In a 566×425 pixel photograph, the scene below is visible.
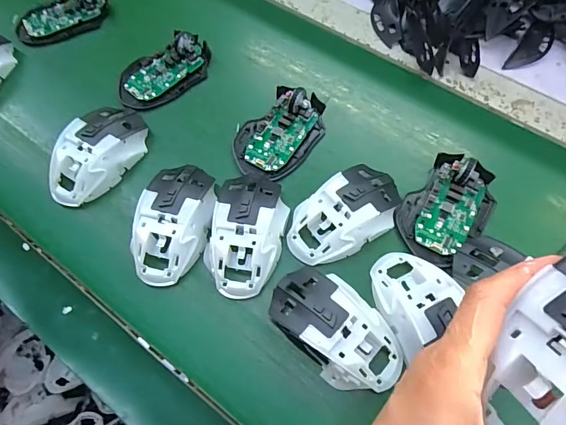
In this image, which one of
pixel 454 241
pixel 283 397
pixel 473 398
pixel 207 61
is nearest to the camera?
pixel 473 398

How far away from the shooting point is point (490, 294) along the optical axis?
0.178 meters

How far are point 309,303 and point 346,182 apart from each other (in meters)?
0.116

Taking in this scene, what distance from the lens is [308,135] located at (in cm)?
42.5

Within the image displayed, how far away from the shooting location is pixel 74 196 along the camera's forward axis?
0.393m

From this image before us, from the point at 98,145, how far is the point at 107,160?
0.016 meters

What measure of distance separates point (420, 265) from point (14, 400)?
0.654 m

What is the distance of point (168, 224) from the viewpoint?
35.4 cm

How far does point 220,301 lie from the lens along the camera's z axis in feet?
1.183

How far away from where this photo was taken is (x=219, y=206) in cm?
35.7

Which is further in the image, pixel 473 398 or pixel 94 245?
pixel 94 245

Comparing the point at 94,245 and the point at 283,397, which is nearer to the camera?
the point at 283,397

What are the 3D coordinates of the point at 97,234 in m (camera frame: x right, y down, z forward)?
(-0.183, 0.022, 0.398)

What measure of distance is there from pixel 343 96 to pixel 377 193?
0.464 ft

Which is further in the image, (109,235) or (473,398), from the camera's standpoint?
(109,235)

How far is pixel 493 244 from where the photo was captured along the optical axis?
14.10 inches

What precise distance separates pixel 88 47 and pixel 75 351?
0.368 m

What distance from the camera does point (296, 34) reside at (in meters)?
0.498

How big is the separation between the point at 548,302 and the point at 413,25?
16.37 inches

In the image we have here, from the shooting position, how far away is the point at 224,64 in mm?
474

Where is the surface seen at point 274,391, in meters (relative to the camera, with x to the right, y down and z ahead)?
(-0.007, 0.145, 0.326)

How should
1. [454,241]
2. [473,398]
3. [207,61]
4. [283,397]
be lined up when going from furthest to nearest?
[207,61], [454,241], [283,397], [473,398]

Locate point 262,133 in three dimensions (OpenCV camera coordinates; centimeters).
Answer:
(-2.2, -8.3, 42.2)
